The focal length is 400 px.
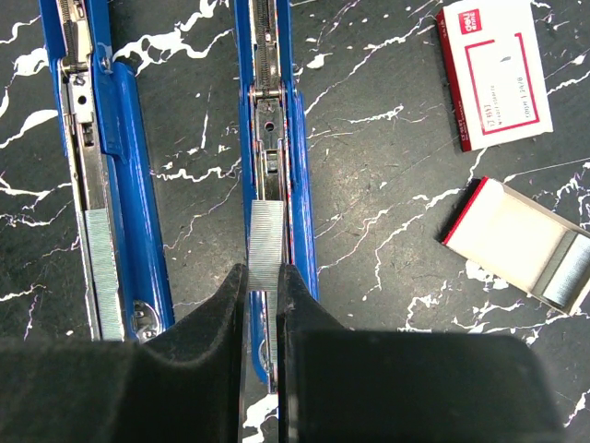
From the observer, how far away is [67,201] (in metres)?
0.21

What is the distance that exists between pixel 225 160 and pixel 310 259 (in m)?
0.07

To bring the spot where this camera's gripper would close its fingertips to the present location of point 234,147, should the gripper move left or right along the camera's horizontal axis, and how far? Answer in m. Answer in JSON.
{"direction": "left", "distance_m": 0.020}

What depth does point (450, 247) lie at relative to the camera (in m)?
0.20

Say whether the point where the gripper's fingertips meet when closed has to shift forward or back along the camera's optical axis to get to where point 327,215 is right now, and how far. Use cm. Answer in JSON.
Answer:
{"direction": "forward", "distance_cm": 5.7}

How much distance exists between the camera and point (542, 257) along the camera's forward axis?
0.664 ft

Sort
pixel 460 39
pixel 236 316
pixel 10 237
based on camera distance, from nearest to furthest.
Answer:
1. pixel 236 316
2. pixel 460 39
3. pixel 10 237

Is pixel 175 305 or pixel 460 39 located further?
pixel 175 305

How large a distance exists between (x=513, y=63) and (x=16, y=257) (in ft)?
0.89

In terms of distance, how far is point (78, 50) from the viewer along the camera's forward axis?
178mm

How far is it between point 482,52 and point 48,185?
0.23m

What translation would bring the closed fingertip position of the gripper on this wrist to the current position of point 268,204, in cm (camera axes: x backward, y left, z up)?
(-0.1, -0.1, 2.5)

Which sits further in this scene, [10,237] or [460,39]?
[10,237]

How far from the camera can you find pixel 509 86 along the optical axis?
0.618ft

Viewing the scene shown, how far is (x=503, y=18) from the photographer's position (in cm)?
18.6

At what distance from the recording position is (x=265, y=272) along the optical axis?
14.7 centimetres

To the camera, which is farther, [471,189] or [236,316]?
[471,189]

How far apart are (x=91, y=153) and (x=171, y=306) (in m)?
0.09

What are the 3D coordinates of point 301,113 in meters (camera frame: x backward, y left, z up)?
(-0.195, -0.003, 0.052)

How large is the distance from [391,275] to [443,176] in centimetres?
5.7

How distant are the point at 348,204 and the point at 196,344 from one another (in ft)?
0.47

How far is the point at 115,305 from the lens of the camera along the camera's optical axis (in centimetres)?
18.2

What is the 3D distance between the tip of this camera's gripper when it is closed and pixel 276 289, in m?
0.007

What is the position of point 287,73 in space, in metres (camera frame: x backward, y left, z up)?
(-0.176, 0.004, 0.065)

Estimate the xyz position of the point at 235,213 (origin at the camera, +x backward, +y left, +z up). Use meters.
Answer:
(-0.207, 0.031, 0.004)

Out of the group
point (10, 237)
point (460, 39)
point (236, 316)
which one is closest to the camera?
point (236, 316)

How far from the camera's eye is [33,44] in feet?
0.67
